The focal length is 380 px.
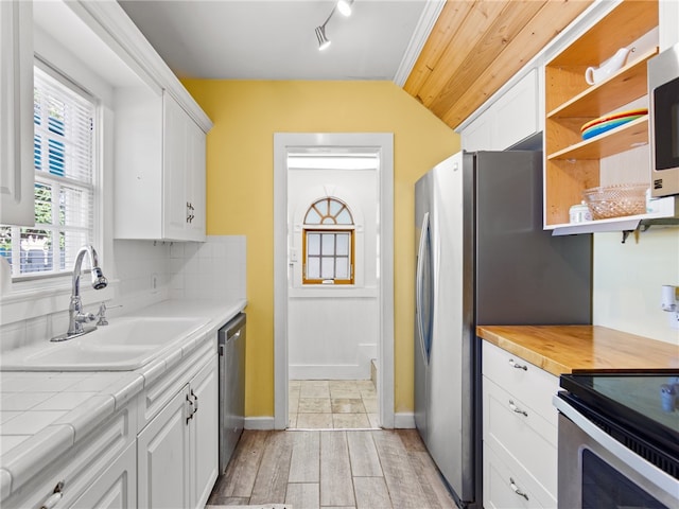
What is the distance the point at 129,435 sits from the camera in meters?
1.12

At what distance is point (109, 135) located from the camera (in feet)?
6.86

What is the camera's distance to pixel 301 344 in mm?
4215

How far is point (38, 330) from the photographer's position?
5.10 feet

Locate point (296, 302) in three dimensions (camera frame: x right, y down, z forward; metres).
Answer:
(-0.47, 0.53, 4.24)

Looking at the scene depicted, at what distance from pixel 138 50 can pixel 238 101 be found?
1.15 meters

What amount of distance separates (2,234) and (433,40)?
7.58 feet

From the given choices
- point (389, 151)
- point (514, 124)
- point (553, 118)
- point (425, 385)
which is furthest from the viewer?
point (389, 151)

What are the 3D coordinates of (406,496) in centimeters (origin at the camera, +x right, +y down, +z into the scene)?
(36, 130, 207)

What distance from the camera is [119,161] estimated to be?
84.0 inches

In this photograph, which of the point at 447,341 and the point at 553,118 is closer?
the point at 553,118

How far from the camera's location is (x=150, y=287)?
2.59 meters

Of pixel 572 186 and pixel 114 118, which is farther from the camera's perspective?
pixel 114 118

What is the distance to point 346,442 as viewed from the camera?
266cm

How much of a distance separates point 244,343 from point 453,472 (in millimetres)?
1552

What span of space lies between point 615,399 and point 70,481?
4.24 feet

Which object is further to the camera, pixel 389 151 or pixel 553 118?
pixel 389 151

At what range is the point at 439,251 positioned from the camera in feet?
7.16

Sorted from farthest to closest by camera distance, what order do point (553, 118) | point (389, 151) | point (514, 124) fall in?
point (389, 151) > point (514, 124) > point (553, 118)

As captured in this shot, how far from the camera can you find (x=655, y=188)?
1.10 metres

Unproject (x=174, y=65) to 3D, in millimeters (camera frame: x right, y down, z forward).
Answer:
(-1150, -1320, 2684)

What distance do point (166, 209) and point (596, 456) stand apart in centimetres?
214

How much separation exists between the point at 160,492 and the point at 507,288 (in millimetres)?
1688
